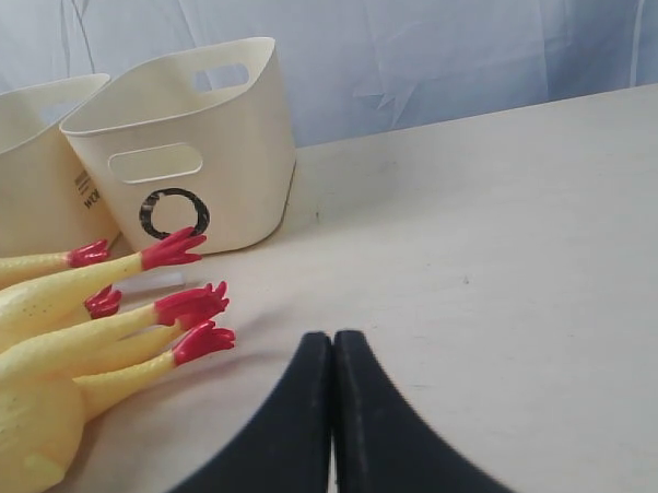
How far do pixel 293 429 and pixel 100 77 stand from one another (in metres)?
0.64

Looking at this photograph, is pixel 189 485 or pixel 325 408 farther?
pixel 325 408

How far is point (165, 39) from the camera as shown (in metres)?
0.76

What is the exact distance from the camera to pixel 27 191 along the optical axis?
0.47 metres

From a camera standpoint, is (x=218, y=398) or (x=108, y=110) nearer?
(x=218, y=398)

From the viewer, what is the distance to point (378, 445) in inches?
2.93

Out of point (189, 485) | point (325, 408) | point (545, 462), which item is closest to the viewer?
point (189, 485)

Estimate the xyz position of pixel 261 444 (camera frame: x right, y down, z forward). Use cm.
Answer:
(-0.9, 2.7, 7.5)

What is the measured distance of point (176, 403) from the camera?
1.213 feet

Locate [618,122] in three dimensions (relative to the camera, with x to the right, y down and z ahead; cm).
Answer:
(29.8, -12.8, 55.4)

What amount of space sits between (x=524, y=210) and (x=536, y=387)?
19.0 centimetres

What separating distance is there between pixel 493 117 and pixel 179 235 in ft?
1.32

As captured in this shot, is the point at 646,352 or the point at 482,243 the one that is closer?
the point at 646,352

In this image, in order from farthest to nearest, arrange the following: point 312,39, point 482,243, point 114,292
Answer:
point 312,39
point 114,292
point 482,243

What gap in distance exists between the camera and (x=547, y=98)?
0.75 meters

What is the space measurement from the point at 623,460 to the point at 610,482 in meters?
0.01

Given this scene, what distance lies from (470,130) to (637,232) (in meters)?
0.25

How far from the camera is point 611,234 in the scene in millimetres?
415

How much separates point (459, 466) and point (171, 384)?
349 millimetres

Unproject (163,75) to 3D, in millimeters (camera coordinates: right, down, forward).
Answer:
(-201, -207, 652)

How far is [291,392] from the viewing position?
0.09 metres

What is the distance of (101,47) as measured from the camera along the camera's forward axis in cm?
77.9

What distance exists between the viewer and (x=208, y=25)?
0.74 metres
